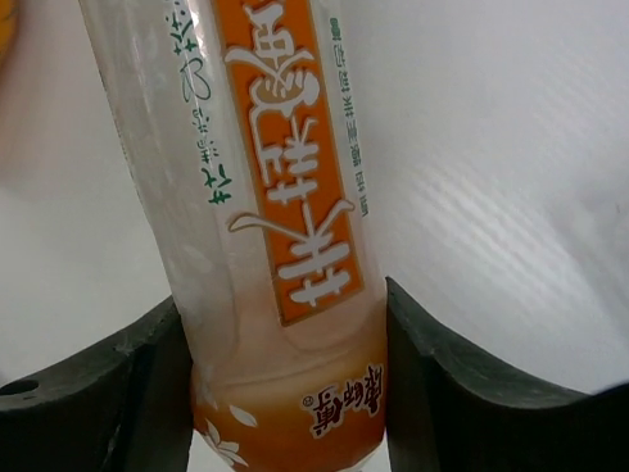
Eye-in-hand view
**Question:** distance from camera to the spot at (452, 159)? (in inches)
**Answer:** It's 8.1 in away.

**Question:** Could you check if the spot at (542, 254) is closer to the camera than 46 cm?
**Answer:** Yep

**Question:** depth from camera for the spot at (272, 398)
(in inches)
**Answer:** 4.1 in or so.

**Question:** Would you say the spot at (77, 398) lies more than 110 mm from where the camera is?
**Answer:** Nope

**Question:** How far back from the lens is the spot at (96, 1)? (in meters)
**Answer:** It's roughly 0.088 m from the lens.

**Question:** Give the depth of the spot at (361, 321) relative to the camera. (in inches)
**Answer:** 4.4 in from the camera.

